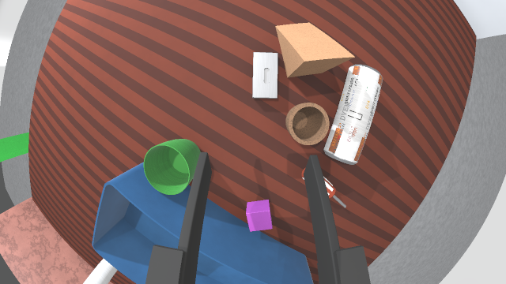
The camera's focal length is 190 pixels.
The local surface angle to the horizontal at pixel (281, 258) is 90 deg.
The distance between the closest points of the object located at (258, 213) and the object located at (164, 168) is 4 inches.
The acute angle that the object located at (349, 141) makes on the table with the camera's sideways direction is 73 deg.
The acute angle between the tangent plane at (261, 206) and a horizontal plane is 90 deg.
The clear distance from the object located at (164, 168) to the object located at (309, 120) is 5 inches.
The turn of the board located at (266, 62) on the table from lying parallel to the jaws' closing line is 90 deg.
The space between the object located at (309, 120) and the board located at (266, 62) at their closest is 1 inch.
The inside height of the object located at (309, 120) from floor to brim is 2 inches.
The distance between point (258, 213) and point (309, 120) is 6 inches.
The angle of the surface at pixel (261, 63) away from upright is 89 deg.
